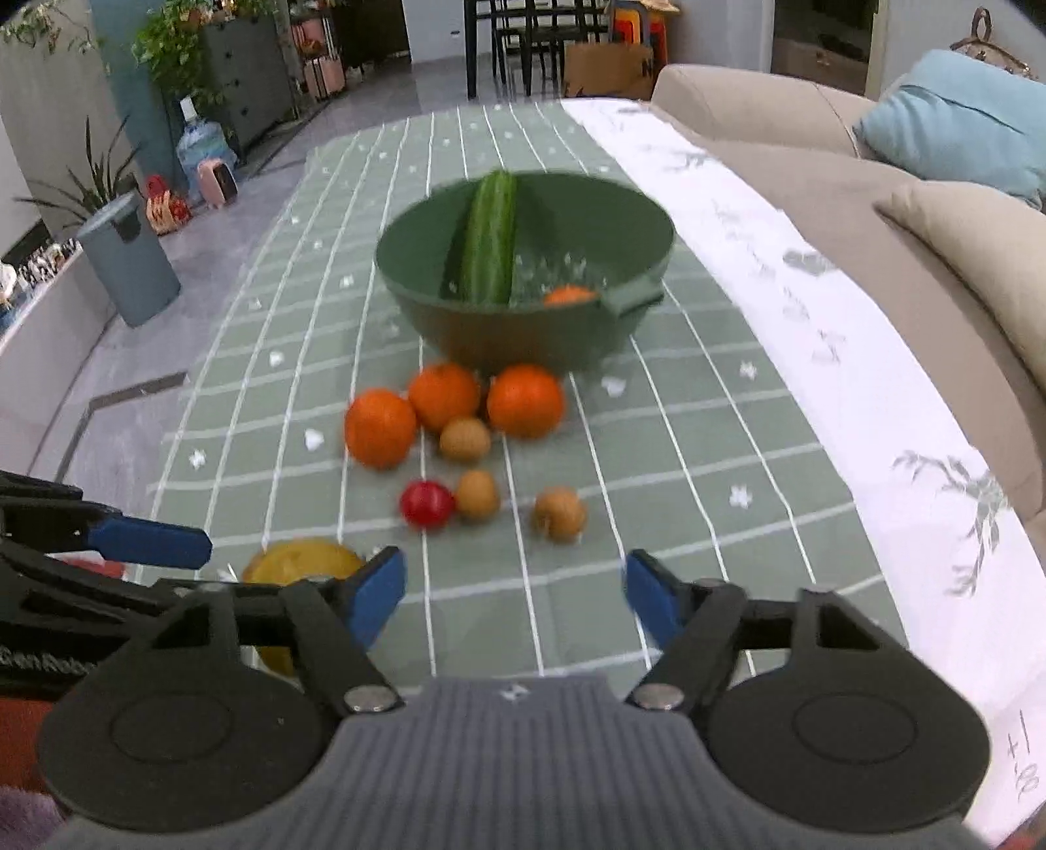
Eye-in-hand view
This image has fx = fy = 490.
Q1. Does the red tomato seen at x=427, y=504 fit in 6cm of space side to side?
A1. Yes.

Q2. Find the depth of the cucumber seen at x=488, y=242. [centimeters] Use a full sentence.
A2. In camera coordinates, the cucumber seen at x=488, y=242 has a depth of 32.0cm.

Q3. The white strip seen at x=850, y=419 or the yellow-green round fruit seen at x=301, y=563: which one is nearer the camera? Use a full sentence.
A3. Between the white strip seen at x=850, y=419 and the yellow-green round fruit seen at x=301, y=563, the lens is nearest to the yellow-green round fruit.

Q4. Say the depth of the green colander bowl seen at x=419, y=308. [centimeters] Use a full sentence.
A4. Looking through the camera, the green colander bowl seen at x=419, y=308 is about 25.6cm away.

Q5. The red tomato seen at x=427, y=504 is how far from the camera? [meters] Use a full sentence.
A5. From the viewpoint of this photo, the red tomato seen at x=427, y=504 is 0.244m away.

